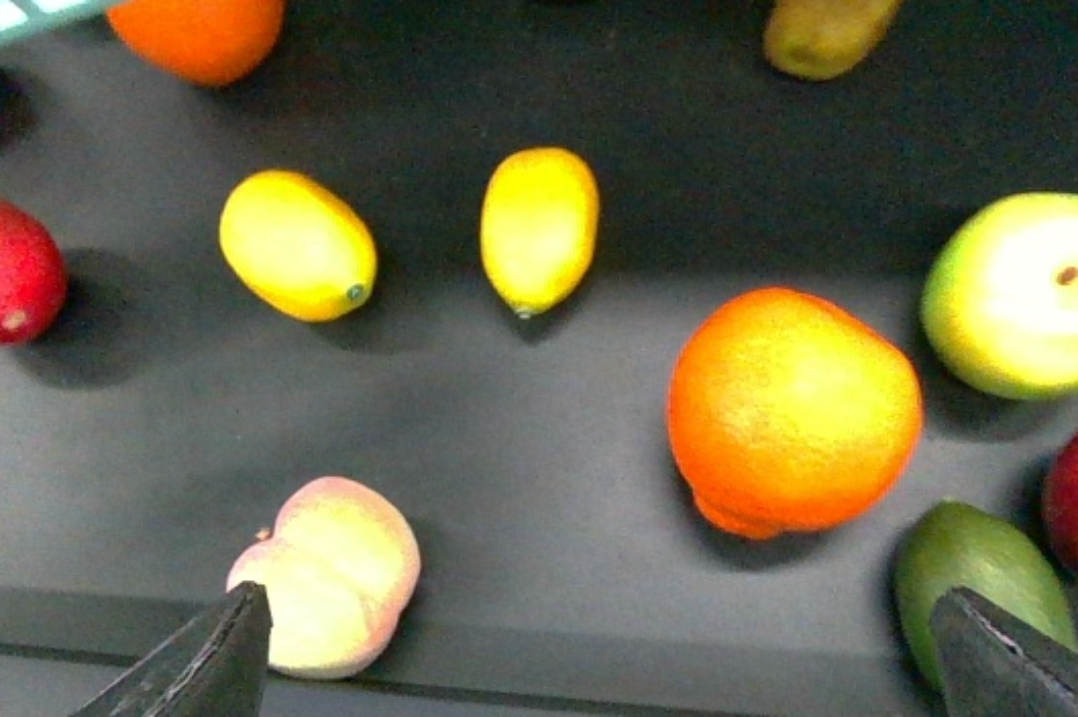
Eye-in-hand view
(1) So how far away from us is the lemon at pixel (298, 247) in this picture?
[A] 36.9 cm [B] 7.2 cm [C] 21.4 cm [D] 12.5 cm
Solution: [A]
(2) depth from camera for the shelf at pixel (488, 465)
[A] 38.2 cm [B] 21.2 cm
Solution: [A]
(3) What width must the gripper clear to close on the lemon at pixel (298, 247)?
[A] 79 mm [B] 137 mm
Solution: [A]
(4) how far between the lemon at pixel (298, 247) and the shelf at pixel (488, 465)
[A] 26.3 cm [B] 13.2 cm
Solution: [B]
